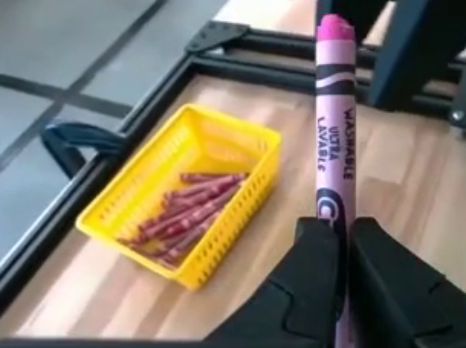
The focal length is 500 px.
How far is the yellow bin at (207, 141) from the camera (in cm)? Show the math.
True span ≈ 11.7 cm
Edges: (138, 152), (243, 226)
Span in pixels = √((243 - 138)² + (226 - 152)²) = 128 px
Distance = focal length × true span / span in pixels = 500 × 11.7 / 128 = 45.7 cm
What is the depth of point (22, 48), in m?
2.398
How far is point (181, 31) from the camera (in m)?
2.244
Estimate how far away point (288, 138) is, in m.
0.502
